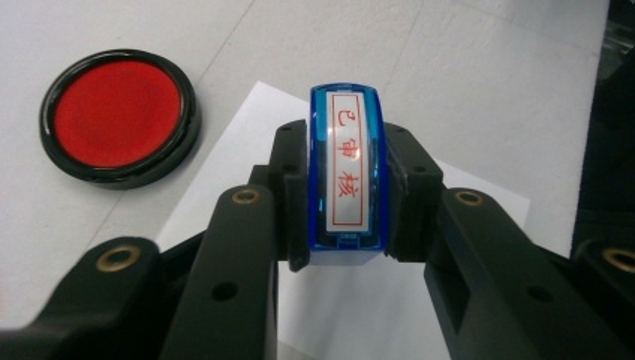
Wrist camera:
Operator: What would a ruler say the blue self-inking stamp at <346, 143> is, lengthwise?
A. 7.6 centimetres
B. 13.3 centimetres
C. 23.2 centimetres
D. 4.3 centimetres
Robot: D.
Operator: What depth does the camera see the blue self-inking stamp at <346, 143> at?
A. 5.6 centimetres
B. 7.9 centimetres
Robot: B.
Operator: For my lab report, what is the width of the blue self-inking stamp at <346, 143>?
A. 0.9 centimetres
B. 1.9 centimetres
Robot: B.
